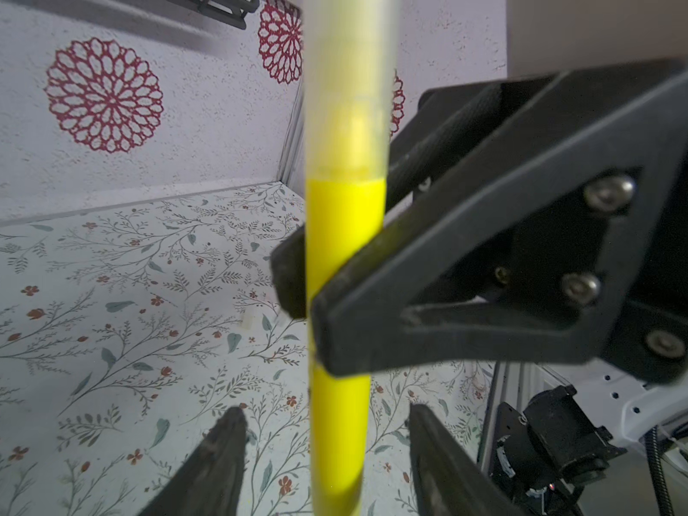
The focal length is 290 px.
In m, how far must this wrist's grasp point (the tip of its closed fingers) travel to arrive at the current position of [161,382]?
0.334

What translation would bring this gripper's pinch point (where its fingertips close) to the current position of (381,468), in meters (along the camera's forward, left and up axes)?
(0.272, -0.051, -0.197)

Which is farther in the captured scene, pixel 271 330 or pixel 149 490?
pixel 271 330

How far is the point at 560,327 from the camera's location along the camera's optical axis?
73 mm

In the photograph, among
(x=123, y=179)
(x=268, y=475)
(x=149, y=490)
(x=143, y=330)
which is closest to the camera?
(x=149, y=490)

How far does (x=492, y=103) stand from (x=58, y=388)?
436 mm

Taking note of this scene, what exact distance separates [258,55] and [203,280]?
0.490m

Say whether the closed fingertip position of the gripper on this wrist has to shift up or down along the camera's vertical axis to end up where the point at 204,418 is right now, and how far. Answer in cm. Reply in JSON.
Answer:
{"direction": "down", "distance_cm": 12.2}

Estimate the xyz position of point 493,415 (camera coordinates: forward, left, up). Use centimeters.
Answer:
(50.1, -25.0, -24.8)

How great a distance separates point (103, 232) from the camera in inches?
18.37

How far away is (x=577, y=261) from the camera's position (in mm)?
69

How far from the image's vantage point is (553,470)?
1.258 feet

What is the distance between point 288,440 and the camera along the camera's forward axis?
34.7 centimetres

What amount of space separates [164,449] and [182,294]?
0.680 feet

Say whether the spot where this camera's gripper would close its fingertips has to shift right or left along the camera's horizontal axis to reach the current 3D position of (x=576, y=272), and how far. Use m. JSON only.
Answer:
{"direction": "right", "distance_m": 0.059}

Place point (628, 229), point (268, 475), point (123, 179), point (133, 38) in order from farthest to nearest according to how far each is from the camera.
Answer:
point (123, 179)
point (133, 38)
point (268, 475)
point (628, 229)

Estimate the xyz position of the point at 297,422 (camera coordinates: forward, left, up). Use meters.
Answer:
(0.366, 0.061, -0.195)

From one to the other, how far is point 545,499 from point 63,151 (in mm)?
878

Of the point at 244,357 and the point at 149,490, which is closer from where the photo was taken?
the point at 149,490

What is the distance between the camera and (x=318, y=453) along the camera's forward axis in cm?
7.5

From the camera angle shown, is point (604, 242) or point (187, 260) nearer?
point (604, 242)

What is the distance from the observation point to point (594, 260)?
0.066 meters

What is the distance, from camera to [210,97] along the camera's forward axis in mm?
601

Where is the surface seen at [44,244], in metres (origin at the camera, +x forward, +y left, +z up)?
(0.405, 0.441, 0.018)

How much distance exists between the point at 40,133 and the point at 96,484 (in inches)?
18.53

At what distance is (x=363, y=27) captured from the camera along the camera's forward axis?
44mm

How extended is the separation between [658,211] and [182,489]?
0.114 m
